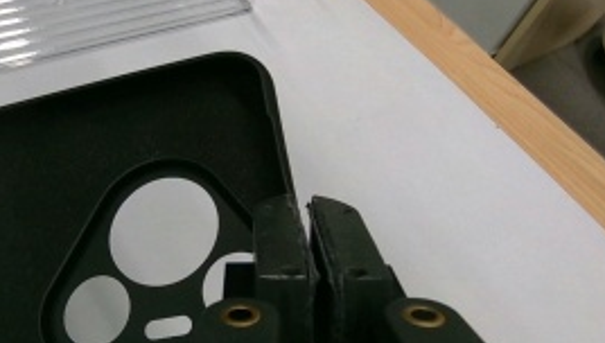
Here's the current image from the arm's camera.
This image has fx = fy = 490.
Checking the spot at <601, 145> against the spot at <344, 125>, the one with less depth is the spot at <344, 125>.
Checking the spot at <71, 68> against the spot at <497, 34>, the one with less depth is the spot at <71, 68>.
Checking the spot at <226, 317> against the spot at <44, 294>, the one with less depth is the spot at <226, 317>.
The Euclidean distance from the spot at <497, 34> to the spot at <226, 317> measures 1531mm.
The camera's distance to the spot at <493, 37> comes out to 1450mm.
